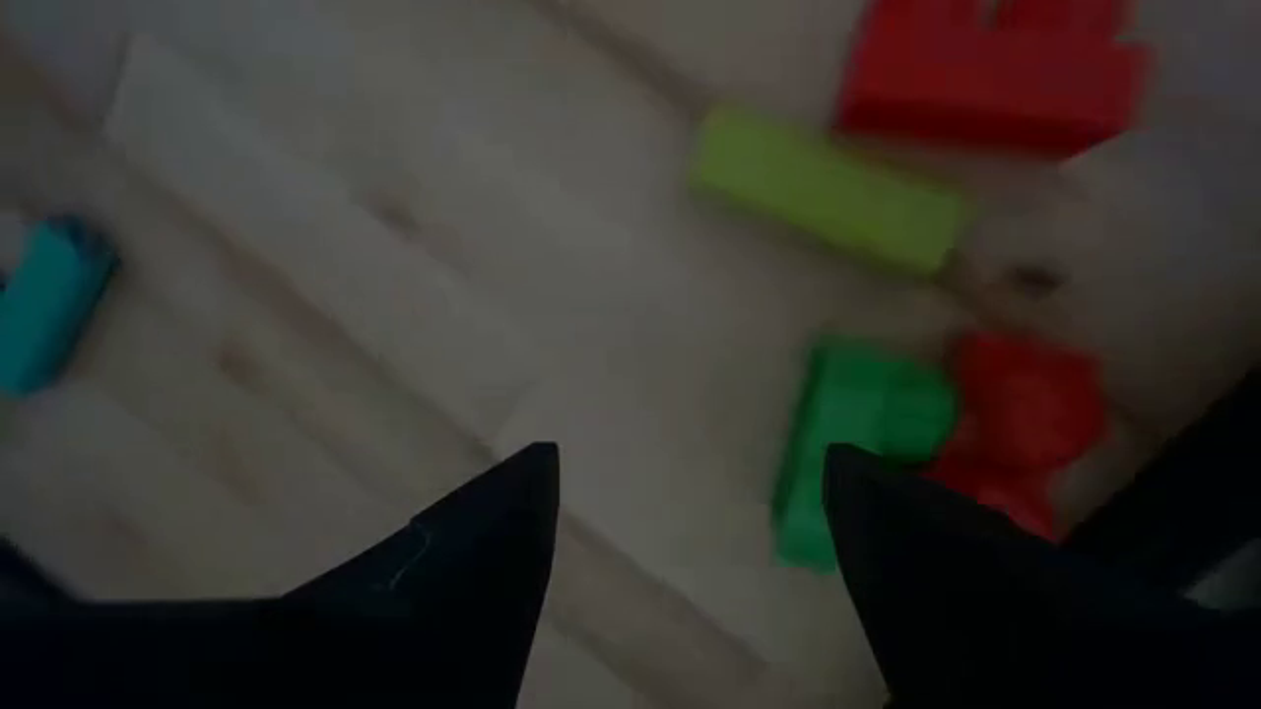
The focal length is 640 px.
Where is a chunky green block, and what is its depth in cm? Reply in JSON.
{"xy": [887, 215], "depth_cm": 17.2}
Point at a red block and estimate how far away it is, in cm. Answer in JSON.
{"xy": [1021, 81], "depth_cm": 14.4}
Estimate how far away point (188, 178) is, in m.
0.235
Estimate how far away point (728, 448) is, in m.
0.212
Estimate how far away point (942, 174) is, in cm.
18.0
